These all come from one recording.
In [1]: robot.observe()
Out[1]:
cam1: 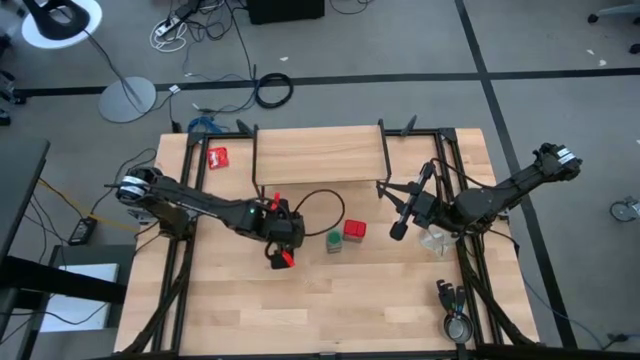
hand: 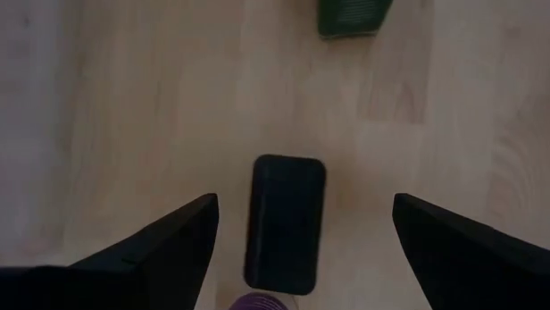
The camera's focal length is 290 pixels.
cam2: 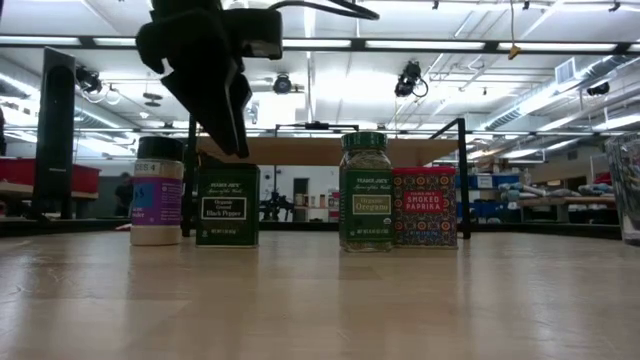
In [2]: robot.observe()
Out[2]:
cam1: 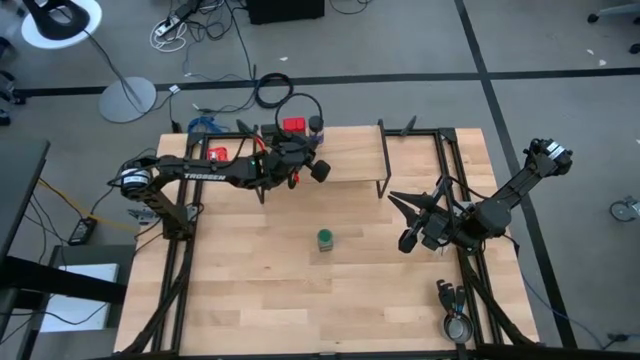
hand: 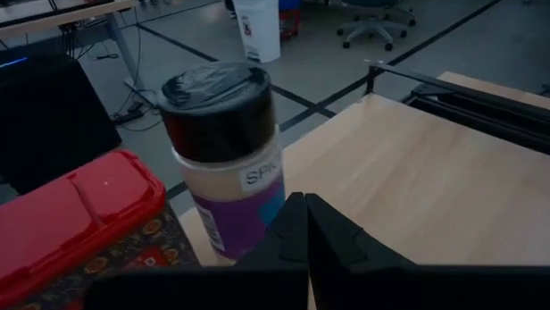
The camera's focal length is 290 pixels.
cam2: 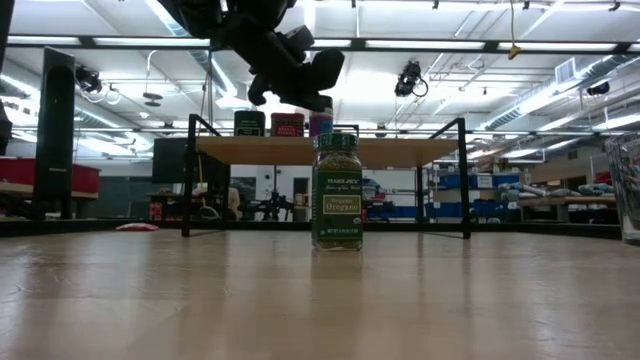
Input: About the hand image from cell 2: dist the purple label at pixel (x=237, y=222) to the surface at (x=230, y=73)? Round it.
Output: 0.06 meters
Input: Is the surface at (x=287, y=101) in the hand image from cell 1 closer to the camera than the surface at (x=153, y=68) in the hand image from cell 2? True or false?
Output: true
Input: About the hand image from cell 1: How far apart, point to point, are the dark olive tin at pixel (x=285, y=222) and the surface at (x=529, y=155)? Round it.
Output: 0.16 meters
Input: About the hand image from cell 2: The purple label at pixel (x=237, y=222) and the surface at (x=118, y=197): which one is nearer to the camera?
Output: the surface at (x=118, y=197)
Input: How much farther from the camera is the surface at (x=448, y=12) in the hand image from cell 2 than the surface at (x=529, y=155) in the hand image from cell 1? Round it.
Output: 3.16 meters
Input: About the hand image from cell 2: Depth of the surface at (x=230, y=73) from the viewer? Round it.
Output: 0.11 meters
